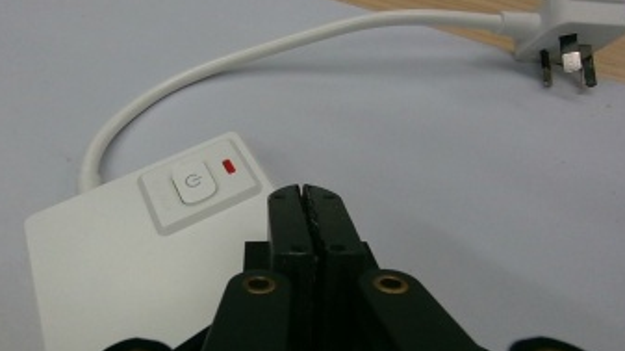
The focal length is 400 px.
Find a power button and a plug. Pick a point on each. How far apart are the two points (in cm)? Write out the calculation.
Power button: at (191, 188), depth: about 14.1 cm
Plug: at (570, 26), depth: about 17.6 cm
Offset across the image: about 17.5 cm
Depth offset = 17.6 - 14.1 = 3.5 cm
Straight-line distance = sqrt(offset across the image^2 + depth offset^2) = sqrt(17.5^2 + 3.5^2) = 17.8 cm
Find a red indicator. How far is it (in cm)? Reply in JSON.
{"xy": [229, 166], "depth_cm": 14.6}
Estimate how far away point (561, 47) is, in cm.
18.4
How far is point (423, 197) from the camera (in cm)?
16.3
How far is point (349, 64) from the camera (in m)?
0.213
